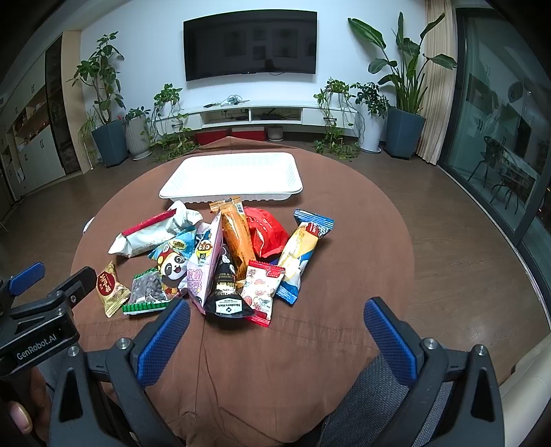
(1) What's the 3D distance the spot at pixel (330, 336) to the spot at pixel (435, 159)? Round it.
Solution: 2.82 m
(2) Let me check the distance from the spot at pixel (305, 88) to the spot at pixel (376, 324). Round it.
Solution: 2.38 m
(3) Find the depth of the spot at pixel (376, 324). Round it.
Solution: 0.09 m
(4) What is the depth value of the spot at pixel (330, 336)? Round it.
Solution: 0.20 m
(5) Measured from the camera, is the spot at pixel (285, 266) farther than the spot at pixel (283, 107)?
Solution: no
